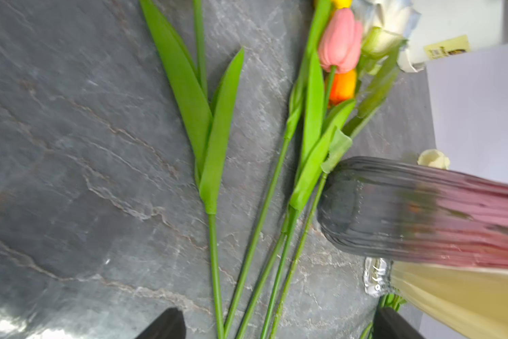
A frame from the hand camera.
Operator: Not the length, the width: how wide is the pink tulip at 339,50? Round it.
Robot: roughly 0.03 m
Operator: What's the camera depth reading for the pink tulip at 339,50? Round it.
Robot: roughly 0.19 m
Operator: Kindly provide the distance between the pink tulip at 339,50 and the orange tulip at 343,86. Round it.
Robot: roughly 0.03 m
